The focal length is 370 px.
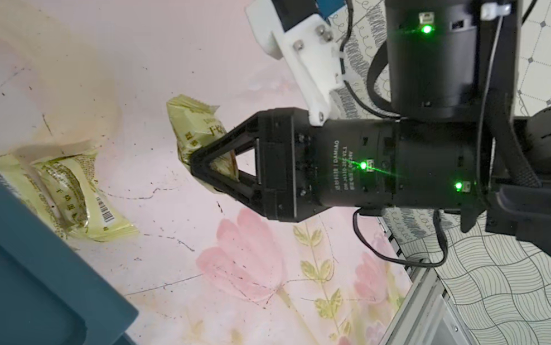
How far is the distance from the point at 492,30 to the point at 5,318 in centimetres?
21.3

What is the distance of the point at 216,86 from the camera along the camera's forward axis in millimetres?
509

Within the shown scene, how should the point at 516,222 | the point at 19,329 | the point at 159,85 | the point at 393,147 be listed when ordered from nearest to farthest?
the point at 19,329
the point at 516,222
the point at 393,147
the point at 159,85

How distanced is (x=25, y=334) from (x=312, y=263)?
15.50 inches

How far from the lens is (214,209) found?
43.8cm

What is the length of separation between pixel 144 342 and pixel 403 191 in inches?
10.30

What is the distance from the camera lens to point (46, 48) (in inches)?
15.97

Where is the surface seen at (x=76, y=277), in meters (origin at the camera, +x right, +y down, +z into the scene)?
(-0.060, 0.032, 0.130)

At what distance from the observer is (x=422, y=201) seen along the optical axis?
0.723ft

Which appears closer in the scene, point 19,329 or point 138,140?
point 19,329

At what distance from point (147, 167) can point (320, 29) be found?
0.765 ft

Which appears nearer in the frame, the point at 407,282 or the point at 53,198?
the point at 53,198

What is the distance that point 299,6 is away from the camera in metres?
0.261

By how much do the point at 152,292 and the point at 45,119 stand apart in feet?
0.539

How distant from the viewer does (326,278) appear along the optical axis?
494mm

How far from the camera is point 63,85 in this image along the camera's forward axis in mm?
401

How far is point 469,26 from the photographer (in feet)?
0.577

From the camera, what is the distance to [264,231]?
1.529 feet

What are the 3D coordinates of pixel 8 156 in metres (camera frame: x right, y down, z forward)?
(-0.201, -0.007, 0.351)

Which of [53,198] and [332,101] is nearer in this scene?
[332,101]

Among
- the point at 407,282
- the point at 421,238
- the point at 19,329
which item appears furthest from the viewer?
the point at 421,238

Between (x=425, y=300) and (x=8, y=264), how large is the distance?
2.008 ft

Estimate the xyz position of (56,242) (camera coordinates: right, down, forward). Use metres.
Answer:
(-0.065, 0.022, 0.132)
